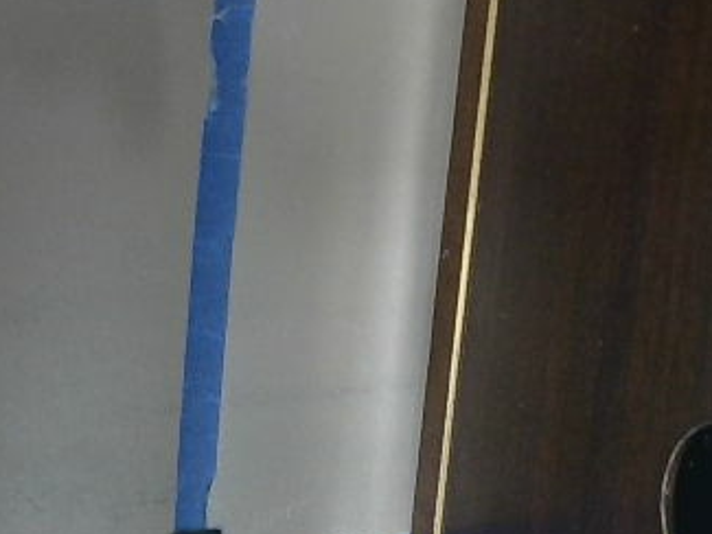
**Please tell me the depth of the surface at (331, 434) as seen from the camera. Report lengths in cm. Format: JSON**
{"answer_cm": 27.9}

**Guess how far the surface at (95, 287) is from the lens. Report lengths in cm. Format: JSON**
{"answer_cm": 24.4}

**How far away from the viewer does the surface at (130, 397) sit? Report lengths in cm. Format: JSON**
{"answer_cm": 25.3}

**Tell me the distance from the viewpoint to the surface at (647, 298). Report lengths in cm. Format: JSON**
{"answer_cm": 20.9}

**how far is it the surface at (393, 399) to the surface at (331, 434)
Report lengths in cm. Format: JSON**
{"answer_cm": 2.0}

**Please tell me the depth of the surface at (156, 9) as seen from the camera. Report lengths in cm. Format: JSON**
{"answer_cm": 23.6}

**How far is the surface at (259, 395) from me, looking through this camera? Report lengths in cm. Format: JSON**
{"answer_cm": 26.8}

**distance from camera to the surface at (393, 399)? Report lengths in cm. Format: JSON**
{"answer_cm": 28.5}

